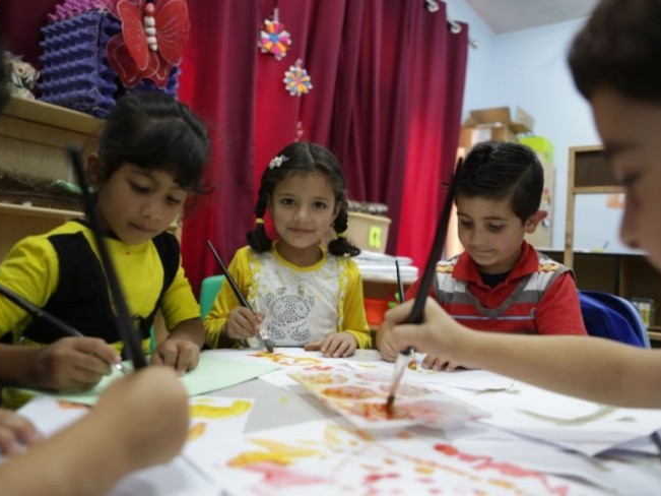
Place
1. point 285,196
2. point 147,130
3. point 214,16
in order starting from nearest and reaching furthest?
point 147,130, point 285,196, point 214,16

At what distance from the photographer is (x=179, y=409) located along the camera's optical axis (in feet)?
1.22

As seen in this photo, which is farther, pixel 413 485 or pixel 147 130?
pixel 147 130

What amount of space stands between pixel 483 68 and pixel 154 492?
412cm

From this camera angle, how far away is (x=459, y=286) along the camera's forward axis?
122 centimetres

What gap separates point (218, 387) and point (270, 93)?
185 cm

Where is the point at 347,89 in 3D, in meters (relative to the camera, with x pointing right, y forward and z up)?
(0.08, 2.56, 0.77)

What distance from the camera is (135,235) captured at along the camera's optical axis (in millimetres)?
915

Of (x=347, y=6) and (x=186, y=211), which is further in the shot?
(x=347, y=6)

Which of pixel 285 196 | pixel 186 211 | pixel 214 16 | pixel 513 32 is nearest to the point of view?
pixel 186 211

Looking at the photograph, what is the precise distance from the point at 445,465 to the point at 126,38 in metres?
1.50

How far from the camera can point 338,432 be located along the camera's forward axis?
1.65 feet

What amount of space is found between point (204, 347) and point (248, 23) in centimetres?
141

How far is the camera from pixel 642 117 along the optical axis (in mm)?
403

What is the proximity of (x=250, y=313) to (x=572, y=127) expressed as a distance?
343 centimetres

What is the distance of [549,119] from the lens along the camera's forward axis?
383 centimetres

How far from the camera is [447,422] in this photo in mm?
548

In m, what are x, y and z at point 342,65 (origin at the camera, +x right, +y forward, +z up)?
(0.06, 2.58, 0.90)

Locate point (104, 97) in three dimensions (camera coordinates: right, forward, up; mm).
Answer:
(-685, 1604, 456)

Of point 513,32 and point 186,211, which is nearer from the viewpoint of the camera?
point 186,211

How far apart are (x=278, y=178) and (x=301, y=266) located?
0.79 ft

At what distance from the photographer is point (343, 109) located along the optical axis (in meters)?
2.58

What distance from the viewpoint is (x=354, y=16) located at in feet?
8.38
